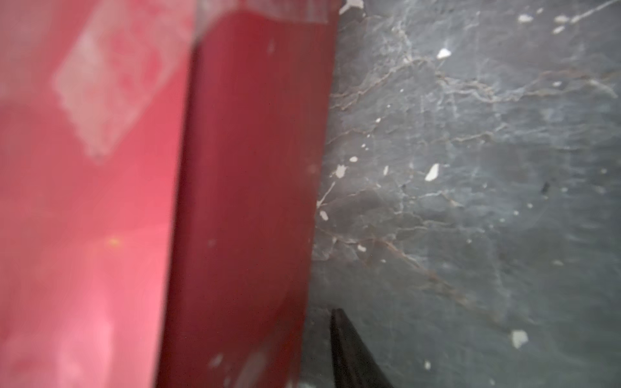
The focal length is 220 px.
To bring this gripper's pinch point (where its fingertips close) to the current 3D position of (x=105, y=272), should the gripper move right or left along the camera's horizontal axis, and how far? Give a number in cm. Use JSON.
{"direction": "left", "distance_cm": 3.9}

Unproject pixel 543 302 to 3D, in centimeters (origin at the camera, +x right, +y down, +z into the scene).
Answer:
(8.6, 3.5, 7.6)

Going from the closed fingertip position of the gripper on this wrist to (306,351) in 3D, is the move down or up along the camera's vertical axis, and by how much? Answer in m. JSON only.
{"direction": "down", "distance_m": 0.018}

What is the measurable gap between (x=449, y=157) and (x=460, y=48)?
0.134ft

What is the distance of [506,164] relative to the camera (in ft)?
0.263

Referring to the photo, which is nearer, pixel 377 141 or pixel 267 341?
pixel 267 341

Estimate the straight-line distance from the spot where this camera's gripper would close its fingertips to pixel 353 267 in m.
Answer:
0.033

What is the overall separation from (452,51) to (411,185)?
0.052m

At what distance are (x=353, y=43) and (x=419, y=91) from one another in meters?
0.036

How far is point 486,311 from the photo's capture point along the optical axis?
81mm

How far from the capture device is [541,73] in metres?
0.078

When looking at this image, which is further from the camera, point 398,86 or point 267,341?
point 398,86

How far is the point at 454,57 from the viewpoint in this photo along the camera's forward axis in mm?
87

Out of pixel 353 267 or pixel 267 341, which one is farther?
pixel 353 267

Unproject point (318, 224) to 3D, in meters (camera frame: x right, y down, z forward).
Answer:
(0.010, 0.013, 0.102)

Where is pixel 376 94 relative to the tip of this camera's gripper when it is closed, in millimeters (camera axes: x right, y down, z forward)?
(36, -92, 1)

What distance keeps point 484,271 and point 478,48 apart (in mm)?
80

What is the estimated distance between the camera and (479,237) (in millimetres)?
82

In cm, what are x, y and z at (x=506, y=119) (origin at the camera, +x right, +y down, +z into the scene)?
(7.8, -2.6, 8.1)

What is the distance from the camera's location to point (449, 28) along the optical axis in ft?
0.287

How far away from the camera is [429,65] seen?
89 mm

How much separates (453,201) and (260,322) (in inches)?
3.24

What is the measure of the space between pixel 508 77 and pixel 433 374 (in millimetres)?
110

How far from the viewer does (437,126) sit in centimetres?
8.8

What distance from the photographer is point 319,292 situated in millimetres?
100
